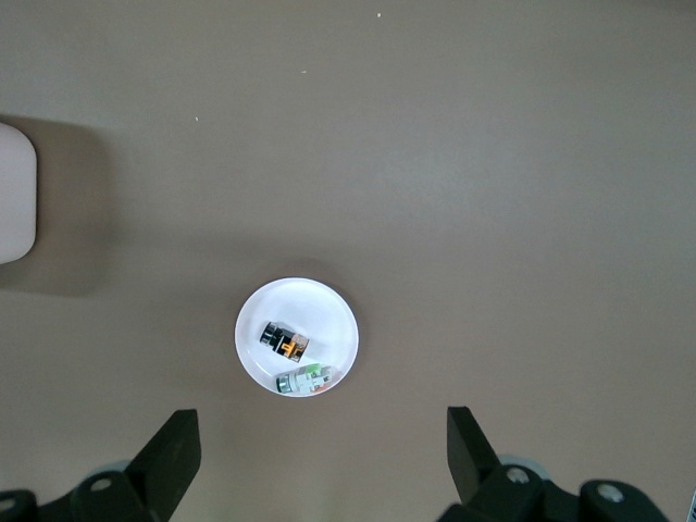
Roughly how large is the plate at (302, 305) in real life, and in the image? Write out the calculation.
Actual span ≈ 18.4 cm
Edges: (235, 337), (358, 337)
Span in pixels = 358 - 235 = 123 px
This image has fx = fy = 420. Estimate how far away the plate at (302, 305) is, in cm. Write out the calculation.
Distance from the camera = focal length * actual span / span in pixels = 420 * 18.4 / 123 = 62.8 cm
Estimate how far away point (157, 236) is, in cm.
62.5
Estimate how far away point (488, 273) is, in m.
0.624
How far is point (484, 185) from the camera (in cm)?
60.6
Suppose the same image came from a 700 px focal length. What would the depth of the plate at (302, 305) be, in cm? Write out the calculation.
Distance from the camera = focal length * actual span / span in pixels = 700 * 18.4 / 123 = 104.7 cm
